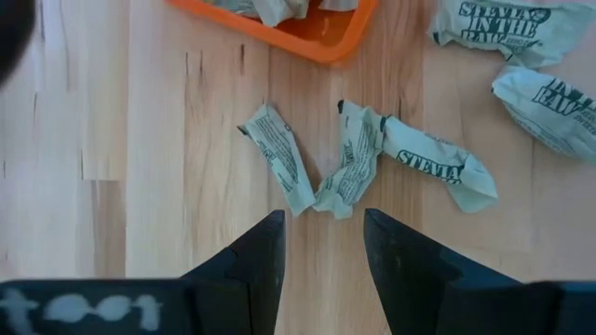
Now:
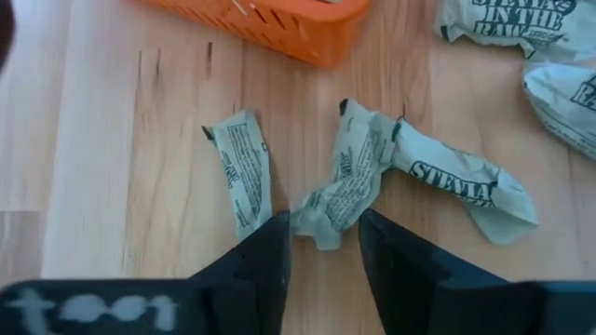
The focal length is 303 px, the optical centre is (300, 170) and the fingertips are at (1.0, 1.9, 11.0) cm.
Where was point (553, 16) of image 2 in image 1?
[528, 25]
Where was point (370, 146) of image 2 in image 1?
[364, 137]
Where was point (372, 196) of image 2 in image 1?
[371, 176]
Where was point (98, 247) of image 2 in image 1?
[164, 209]
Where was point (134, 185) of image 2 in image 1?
[188, 162]
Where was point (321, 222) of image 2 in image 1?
[335, 199]
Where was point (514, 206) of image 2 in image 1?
[477, 184]
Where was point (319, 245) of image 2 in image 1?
[336, 215]
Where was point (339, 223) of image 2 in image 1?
[349, 198]
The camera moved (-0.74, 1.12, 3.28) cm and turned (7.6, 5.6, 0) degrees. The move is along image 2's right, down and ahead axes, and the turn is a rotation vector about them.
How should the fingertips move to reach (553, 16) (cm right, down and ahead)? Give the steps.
In image 1: (528, 25)
Lens distortion: small
Corrected for the turn = (528, 25) rotated by (-7.6, -5.6, 0) degrees = (475, 79)
Shift in x = 475 - 553 = -78 px
Pixels from centre = 475 - 300 = 175 px
Depth = (focal length × move right - pixels from centre × move ahead) / shift = (303 × (-0.74) - 175 × 3.28) / (-78) = (-224.22 - 574) / (-78) = -798.22 / (-78) = 10.2 cm
Right of the camera ≈ 8.7 cm
Down from the camera ≈ -5.3 cm
Offset = (right, down, depth) - fingertips = (8.7, -5.3, 10.2) - (1.0, 1.9, 11.0) = (7.7, -7.2, -0.8) cm
Between the fingers? no
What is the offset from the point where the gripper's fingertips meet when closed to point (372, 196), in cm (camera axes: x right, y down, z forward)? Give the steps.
In image 1: (371, 176)
Lens distortion: small
Corrected for the turn = (371, 176) rotated by (-7.6, -5.6, 0) degrees = (341, 216)
Shift in x = 341 - 372 = -31 px
Pixels from centre = 341 - 300 = 41 px
Depth = (focal length × move right - pixels from centre × move ahead) / shift = (303 × (-0.74) - 41 × 3.28) / (-31) = (-224.22 - 134.48) / (-31) = -358.7 / (-31) = 11.6 cm
Right of the camera = (x - centre x) × depth / focal length = (372 - 300) × 11.6 / 303 = 2.8 cm
Down from the camera = (y - centre y) × depth / focal length = (196 - 170) × 11.6 / 303 = 1.0 cm
Offset = (right, down, depth) - fingertips = (2.8, 1.0, 11.6) - (1.0, 1.9, 11.0) = (1.8, -0.9, 0.6) cm
Between the fingers? maybe
